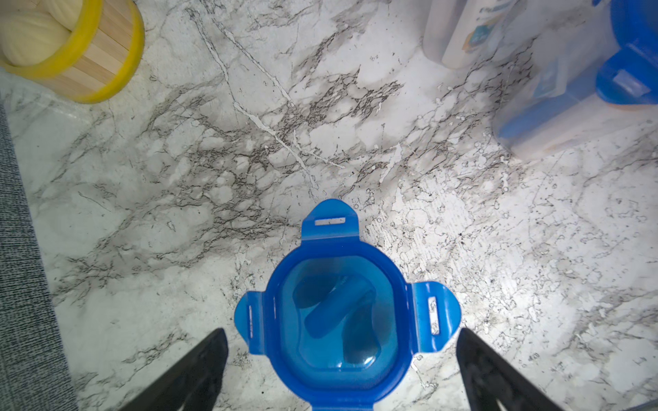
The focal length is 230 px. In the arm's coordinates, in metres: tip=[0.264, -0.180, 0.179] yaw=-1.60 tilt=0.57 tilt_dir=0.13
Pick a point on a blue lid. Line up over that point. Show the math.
Blue lid: at (339, 324)
Going straight down, the gripper lands at: (341, 316)
Gap right in the image ≈ -0.001 m
Gap up in the image ≈ -0.004 m
Image right, in the arm's axes = (cos(yaw), sin(yaw)) = (cos(-1.60), sin(-1.60)) = (-0.029, -1.000)
Image up, in the arm's axes = (-sin(yaw), cos(yaw)) = (1.000, -0.029)
Move = gap right · image right + gap up · image up = -0.001 · (-0.029, -1.000) + (-0.004) · (1.000, -0.029) = (-0.004, 0.001) m
Goal = tip + move = (0.264, -0.180) + (-0.004, 0.001) = (0.260, -0.179) m
Length of the move = √((-0.004)² + 0.001²) = 0.004 m
Lined up before the move (within 0.02 m)? 0.004 < 0.02, so yes
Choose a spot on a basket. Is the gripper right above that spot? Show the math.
Basket: at (90, 69)
Going straight down, the gripper lands at: (341, 316)
Gap right in the image ≈ -0.317 m
Gap up in the image ≈ 0.229 m
Image right, in the arm's axes = (cos(yaw), sin(yaw)) = (cos(-1.60), sin(-1.60)) = (-0.029, -1.000)
Image up, in the arm's axes = (-sin(yaw), cos(yaw)) = (1.000, -0.029)
Move = gap right · image right + gap up · image up = -0.317 · (-0.029, -1.000) + 0.229 · (1.000, -0.029) = (0.238, 0.310) m
Goal = tip + move = (0.264, -0.180) + (0.238, 0.310) = (0.502, 0.130) m
Length of the move = √(0.238² + 0.310²) = 0.391 m
Lined up (within 0.02 m)? 0.391 ≥ 0.02, so no
